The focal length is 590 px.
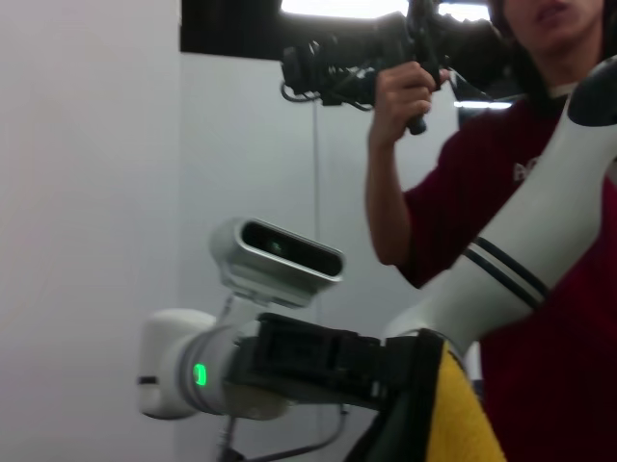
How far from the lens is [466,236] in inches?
35.97

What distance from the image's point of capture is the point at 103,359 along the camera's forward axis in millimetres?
707

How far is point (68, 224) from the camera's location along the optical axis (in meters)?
0.71

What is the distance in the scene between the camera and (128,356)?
2.355 feet

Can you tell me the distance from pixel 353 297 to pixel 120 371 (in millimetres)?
646

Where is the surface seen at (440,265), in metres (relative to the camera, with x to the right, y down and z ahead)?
(0.220, 0.050, 0.939)

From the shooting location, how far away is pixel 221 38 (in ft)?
9.71

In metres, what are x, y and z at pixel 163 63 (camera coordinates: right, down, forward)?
(-0.184, -0.228, 0.786)

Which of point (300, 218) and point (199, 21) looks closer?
point (300, 218)

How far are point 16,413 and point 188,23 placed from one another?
8.415ft

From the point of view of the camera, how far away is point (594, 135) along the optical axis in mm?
493

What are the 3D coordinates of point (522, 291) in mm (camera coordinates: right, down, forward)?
(182, 48, 489)

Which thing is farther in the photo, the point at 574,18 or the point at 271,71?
the point at 271,71

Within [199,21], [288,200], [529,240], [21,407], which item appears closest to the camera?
[529,240]

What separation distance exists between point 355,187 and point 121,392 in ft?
2.56

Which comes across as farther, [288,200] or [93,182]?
[288,200]

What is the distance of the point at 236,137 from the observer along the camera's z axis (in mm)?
1288

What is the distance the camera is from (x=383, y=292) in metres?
1.30

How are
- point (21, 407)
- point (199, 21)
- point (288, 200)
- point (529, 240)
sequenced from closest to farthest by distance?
point (529, 240) → point (21, 407) → point (288, 200) → point (199, 21)

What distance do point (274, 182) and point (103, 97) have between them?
22.30 inches

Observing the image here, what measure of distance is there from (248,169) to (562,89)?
65.3 cm

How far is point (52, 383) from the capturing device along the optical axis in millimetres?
683

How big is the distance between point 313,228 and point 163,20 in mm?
606
